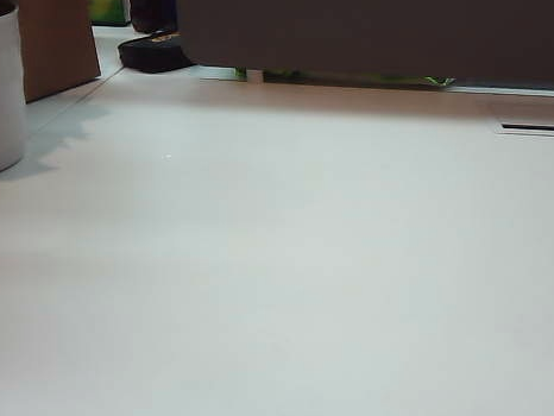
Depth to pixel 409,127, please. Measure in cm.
62.4
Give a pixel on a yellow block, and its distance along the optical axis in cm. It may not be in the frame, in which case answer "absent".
absent
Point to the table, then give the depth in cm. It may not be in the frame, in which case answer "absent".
401,300, 35.1 cm
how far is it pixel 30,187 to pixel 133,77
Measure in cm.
33.5
